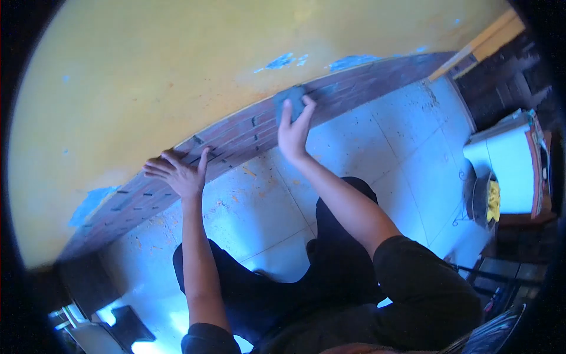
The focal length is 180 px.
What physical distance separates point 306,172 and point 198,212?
28.5cm

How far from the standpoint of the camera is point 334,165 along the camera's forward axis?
81.7 cm

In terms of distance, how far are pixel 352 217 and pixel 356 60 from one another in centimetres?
37.0

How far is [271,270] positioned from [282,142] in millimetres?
576

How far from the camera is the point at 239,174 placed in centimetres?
77.2

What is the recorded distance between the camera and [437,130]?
0.911 meters

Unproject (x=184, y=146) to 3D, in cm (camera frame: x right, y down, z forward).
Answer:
(-21.5, -5.2, 34.0)

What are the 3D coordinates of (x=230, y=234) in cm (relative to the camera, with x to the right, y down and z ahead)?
(-24.7, 27.9, 74.0)

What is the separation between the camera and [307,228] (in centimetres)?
77.1

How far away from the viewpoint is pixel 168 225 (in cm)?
71.7

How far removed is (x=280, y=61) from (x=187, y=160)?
0.309 m

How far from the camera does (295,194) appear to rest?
0.783 m

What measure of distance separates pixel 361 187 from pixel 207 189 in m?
0.624

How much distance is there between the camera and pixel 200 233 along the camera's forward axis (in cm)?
39.1

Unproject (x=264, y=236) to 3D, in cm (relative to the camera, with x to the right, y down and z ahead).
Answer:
(-9.4, 28.4, 75.4)

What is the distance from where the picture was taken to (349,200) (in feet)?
1.235

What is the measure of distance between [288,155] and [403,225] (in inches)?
30.75

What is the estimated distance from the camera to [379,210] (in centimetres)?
35.4
